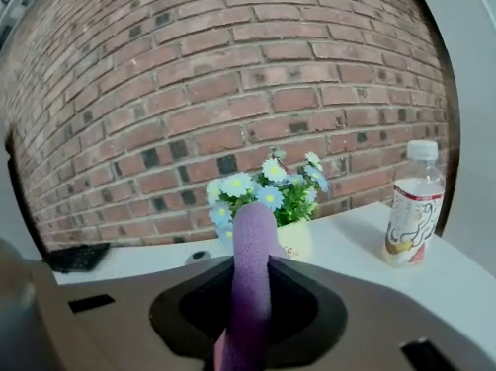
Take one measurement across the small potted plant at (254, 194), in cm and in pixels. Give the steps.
True size ≈ 15.9 cm
Opposite edges: (208, 184), (316, 208)
Size in the image = √((316 − 208)² + (208 − 184)²) = 111 px
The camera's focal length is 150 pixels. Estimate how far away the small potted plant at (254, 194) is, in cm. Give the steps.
Distance = focal length × true size ÷ size in the image = 150 × 15.9 ÷ 111 = 21.5 cm
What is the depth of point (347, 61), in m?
0.282
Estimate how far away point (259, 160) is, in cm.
33.4
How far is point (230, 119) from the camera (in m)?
0.306
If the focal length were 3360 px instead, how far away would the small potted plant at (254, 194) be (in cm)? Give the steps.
Distance = focal length × true size ÷ size in the image = 3360 × 15.9 ÷ 111 = 481.3 cm
